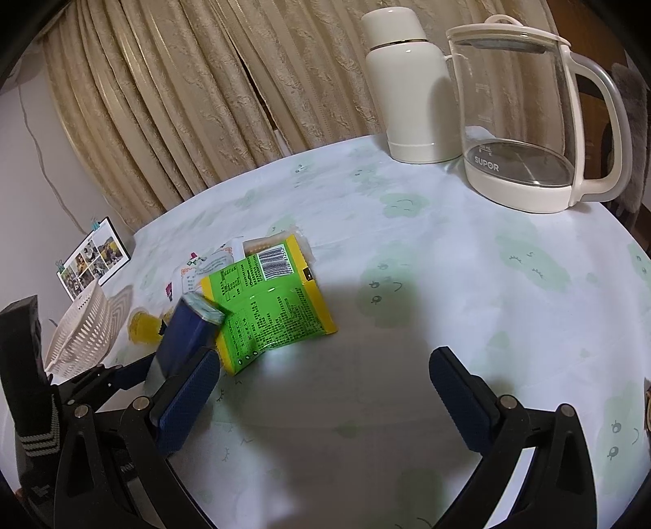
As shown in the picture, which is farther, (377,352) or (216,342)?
(216,342)

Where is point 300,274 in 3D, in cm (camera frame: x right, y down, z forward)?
(-1.8, -0.2, 19.1)

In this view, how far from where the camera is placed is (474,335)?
0.13 meters

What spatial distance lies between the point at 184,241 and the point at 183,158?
64.2 cm

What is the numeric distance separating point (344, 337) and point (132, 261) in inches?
23.86

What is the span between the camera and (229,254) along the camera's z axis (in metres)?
0.22

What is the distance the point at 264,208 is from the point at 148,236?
1.427 ft

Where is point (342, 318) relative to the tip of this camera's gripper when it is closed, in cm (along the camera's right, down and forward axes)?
(1.2, -0.7, 4.6)

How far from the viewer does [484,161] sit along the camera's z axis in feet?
0.61

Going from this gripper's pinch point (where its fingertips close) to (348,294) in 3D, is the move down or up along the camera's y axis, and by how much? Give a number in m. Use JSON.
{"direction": "up", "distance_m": 0.023}

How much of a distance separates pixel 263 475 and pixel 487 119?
0.33 meters

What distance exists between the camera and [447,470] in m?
0.08

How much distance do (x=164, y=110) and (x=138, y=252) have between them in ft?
1.99

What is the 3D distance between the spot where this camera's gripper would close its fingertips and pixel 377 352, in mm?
38

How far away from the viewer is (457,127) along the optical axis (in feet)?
0.91

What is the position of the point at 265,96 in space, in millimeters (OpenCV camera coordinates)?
(-210, -641, 705)

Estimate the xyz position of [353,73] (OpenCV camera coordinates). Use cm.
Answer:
(9.5, -65.3, 60.7)

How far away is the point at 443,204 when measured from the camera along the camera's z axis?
0.743ft

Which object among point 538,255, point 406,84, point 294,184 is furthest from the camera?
point 294,184

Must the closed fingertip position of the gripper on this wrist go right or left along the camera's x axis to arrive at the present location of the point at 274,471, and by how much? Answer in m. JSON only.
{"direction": "left", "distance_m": 0.029}

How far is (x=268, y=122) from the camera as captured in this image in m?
0.77

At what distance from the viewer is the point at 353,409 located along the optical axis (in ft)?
0.41

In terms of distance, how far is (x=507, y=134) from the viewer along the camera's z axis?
15.5cm

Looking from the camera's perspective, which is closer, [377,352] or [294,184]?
[377,352]

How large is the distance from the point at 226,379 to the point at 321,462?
3.80 inches

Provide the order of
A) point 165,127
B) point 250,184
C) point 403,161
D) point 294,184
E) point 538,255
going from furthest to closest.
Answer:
point 165,127
point 250,184
point 294,184
point 403,161
point 538,255
